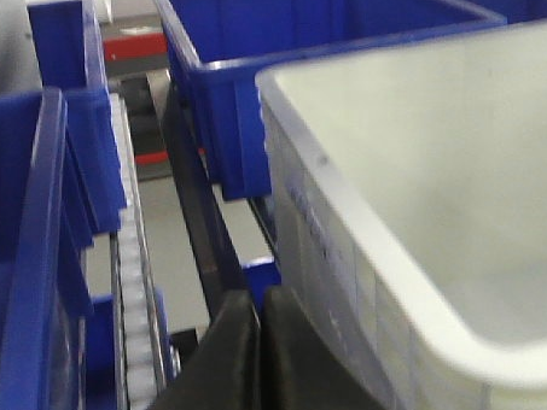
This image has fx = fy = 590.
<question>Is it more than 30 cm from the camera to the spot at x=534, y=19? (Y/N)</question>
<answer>Y</answer>
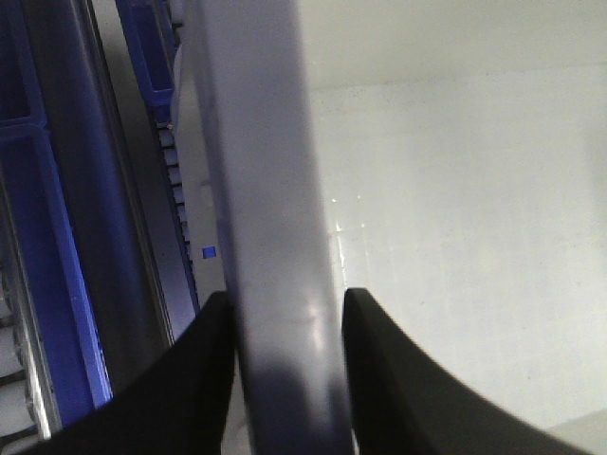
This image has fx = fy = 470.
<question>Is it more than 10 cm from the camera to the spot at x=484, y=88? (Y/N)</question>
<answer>Y</answer>
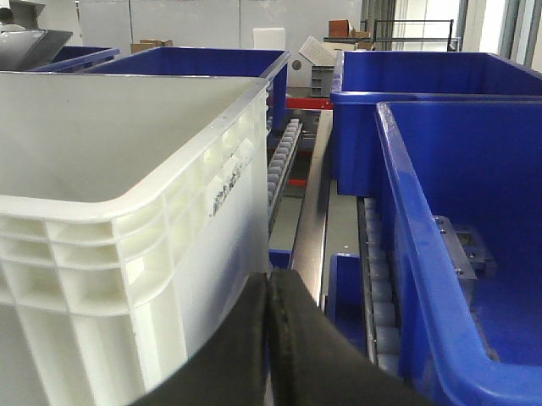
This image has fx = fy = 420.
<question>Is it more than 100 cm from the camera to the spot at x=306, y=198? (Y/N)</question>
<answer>N</answer>
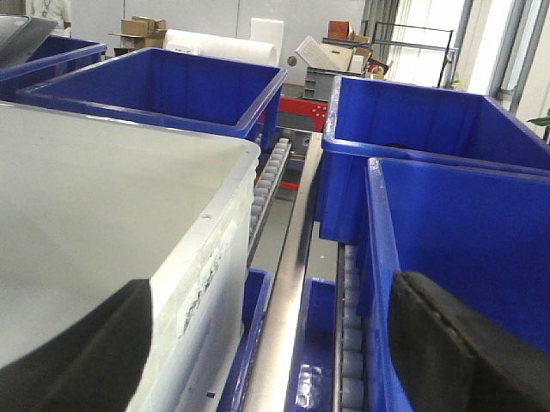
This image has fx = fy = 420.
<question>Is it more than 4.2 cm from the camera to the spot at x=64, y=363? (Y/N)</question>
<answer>Y</answer>
